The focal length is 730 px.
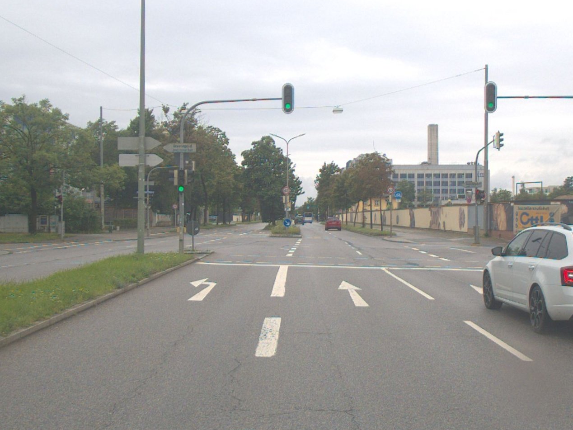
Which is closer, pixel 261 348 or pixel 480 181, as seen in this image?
pixel 261 348

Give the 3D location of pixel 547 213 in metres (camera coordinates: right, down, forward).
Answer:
(15.49, -0.07, 43.35)

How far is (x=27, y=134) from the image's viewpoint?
2364 inches

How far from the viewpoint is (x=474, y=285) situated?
16742 millimetres

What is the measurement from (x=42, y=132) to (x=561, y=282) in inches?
2078

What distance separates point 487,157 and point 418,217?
29.2 meters

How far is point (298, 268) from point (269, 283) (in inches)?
191

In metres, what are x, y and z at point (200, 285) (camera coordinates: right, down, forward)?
(-1.90, 1.49, 16.09)

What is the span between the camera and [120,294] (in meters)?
13.6

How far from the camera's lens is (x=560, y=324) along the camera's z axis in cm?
943

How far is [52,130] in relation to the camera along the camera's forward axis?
5582 centimetres

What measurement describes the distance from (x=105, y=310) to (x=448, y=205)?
55.2 m

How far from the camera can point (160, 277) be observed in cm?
1790

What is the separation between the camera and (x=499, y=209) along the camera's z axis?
159 ft

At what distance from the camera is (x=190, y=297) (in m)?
13.6

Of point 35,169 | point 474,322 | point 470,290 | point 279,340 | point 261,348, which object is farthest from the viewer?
point 35,169

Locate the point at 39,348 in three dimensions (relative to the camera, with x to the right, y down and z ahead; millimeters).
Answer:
(-2800, 1436, 8254)

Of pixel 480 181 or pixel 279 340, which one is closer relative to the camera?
pixel 279 340

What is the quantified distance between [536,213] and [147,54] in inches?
1183

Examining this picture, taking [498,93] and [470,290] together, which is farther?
[498,93]

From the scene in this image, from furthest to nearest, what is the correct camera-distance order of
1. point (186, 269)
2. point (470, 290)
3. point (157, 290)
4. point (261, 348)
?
point (186, 269) > point (470, 290) > point (157, 290) > point (261, 348)

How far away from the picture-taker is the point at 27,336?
894 cm

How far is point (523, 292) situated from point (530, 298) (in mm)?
267
